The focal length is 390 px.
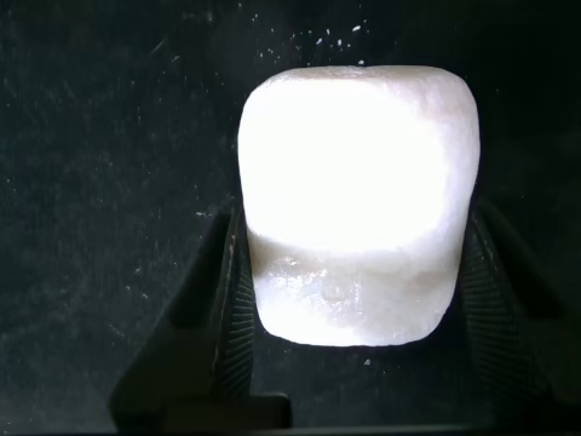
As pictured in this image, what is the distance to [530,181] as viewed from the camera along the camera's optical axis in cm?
11.2

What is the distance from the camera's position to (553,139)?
0.344 ft

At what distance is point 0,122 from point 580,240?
183 mm

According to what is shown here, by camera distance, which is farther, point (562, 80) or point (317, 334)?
point (317, 334)

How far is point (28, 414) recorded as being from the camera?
0.652 ft

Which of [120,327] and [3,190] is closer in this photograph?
[3,190]

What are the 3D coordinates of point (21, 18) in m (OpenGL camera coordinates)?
(-0.069, 0.051, -0.105)

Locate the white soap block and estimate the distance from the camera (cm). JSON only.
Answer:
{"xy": [356, 200], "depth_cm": 9.9}

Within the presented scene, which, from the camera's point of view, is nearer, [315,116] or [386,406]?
[315,116]

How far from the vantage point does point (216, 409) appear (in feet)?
0.225

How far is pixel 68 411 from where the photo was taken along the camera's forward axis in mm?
194

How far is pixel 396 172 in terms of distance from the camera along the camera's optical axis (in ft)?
0.314

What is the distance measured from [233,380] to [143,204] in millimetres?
68

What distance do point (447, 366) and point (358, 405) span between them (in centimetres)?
4.5

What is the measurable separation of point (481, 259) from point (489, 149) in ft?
0.112

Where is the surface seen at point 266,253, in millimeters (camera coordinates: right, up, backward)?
(-6, -10, -110)

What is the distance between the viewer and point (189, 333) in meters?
0.083

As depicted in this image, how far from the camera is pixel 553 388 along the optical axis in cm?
6.3
